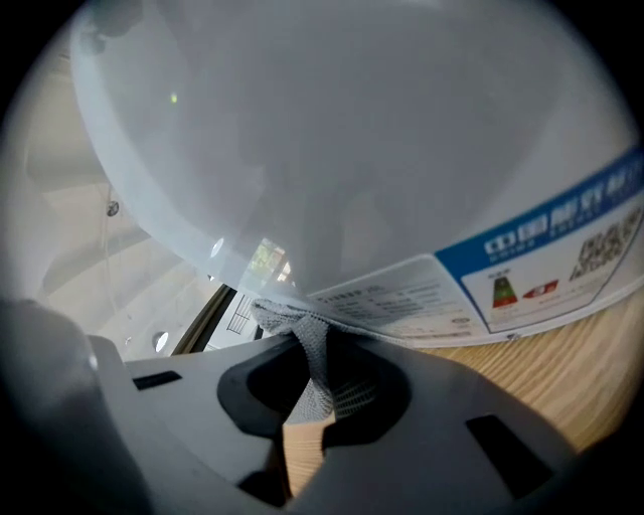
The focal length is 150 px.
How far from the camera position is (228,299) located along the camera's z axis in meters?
0.602

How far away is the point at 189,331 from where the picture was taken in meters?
0.379

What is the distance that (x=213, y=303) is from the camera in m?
0.524

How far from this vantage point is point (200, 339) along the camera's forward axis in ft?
1.240

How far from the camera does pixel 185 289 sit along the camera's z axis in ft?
14.970
